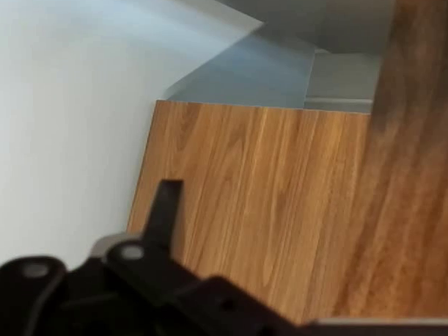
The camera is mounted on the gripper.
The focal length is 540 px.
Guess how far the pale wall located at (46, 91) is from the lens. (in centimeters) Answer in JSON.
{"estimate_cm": 79.0}
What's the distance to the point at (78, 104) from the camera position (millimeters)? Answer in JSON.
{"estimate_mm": 821}
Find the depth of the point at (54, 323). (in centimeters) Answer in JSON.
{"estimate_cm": 10.0}
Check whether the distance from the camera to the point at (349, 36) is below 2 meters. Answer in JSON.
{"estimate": true}
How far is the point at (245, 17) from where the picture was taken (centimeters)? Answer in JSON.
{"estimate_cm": 99.1}
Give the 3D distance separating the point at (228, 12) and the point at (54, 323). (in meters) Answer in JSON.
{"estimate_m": 0.922}
